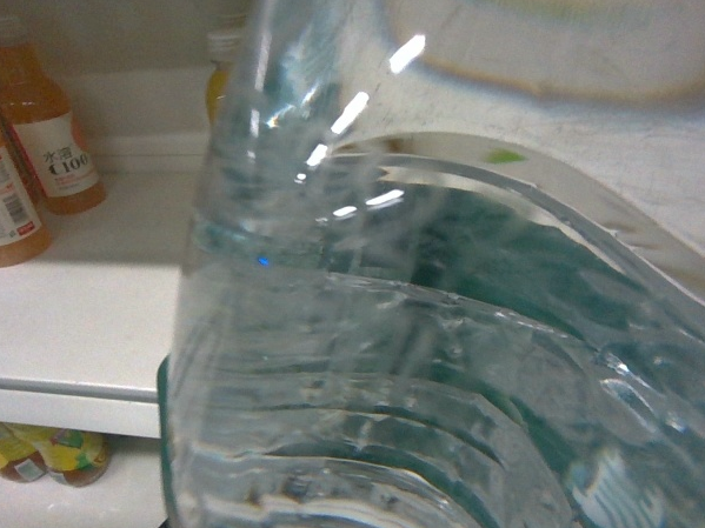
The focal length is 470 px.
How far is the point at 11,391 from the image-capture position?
322 mm

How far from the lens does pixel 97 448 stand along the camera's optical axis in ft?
1.862

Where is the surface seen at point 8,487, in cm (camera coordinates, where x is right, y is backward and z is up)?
(-42.9, -58.1, -27.9)

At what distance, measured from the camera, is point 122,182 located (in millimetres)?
576

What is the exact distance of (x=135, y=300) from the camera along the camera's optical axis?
38.8cm

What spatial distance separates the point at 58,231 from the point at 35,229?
0.040 meters

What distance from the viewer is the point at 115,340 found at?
1.148 ft

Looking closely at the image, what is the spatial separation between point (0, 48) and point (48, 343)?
293mm

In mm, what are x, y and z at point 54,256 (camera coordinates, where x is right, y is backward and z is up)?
(-286, -450, 7)

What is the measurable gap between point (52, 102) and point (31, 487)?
464 mm

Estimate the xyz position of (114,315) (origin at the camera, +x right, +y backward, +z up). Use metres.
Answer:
(-0.190, -0.374, -0.042)

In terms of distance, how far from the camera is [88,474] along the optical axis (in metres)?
0.561

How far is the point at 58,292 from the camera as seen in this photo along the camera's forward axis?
1.331 feet

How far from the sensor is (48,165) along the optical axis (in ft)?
1.600

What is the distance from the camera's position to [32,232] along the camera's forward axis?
446mm

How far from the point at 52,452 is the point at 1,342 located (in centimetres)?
23.5

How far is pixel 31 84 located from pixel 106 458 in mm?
438
